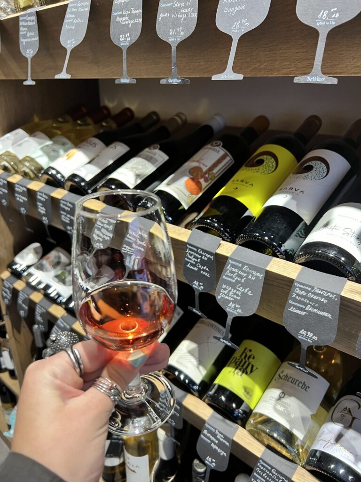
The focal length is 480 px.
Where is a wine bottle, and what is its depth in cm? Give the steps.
Pixel: (256, 182)
Endpoints: (207, 229), (317, 117)
Span in pixels = sqrt((317 - 207)^2 + (229 - 117)^2) = 157 px
Physical span: about 22.4 cm
Depth = focal length * physical span / span in pixels = 480 * 22.4 / 157 = 68.5 cm
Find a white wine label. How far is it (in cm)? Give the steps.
Pixel: (311, 183)
Endpoints: (263, 206), (341, 156)
Span in pixels = sqrt((341 - 263)^2 + (206 - 156)^2) = 93 px
Physical span: about 12.1 cm
Depth = focal length * physical span / span in pixels = 480 * 12.1 / 93 = 62.5 cm
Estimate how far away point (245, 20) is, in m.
0.509
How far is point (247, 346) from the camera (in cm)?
71.5
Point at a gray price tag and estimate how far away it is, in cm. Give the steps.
Pixel: (313, 309)
Endpoints: (302, 370), (319, 272)
Span in pixels = sqrt((319 - 302)^2 + (370 - 272)^2) = 99 px
Physical span: about 10.9 cm
Depth = focal length * physical span / span in pixels = 480 * 10.9 / 99 = 52.8 cm
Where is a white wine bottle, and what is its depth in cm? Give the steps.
Pixel: (297, 403)
Endpoints: (271, 446), (332, 348)
Span in pixels = sqrt((332 - 271)^2 + (446 - 348)^2) = 115 px
Physical span: about 15.5 cm
Depth = focal length * physical span / span in pixels = 480 * 15.5 / 115 = 64.7 cm
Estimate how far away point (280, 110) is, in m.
0.830
